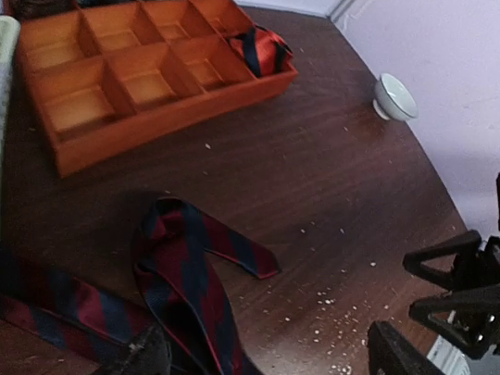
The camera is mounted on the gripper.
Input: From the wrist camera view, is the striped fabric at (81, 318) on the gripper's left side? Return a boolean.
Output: true
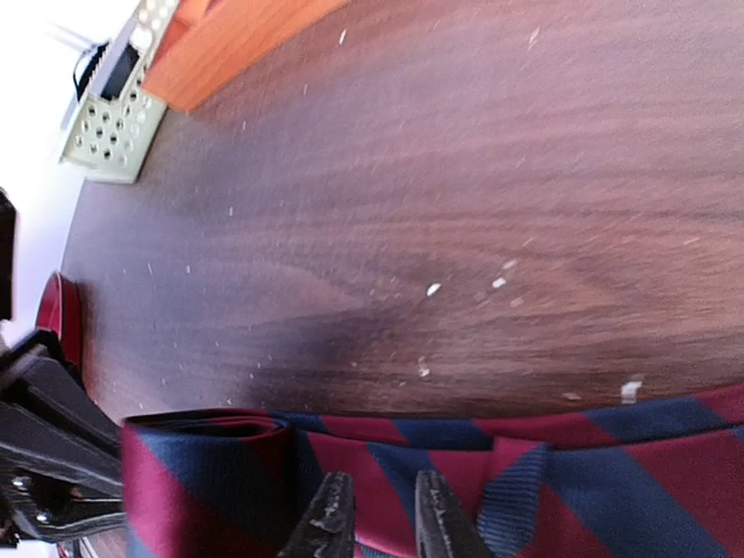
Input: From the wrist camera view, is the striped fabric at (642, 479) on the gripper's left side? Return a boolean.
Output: false
